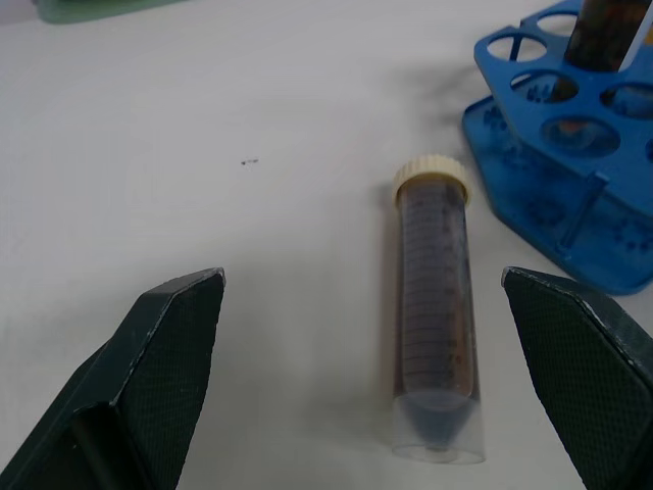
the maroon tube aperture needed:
1 inch
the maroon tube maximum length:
5 inches
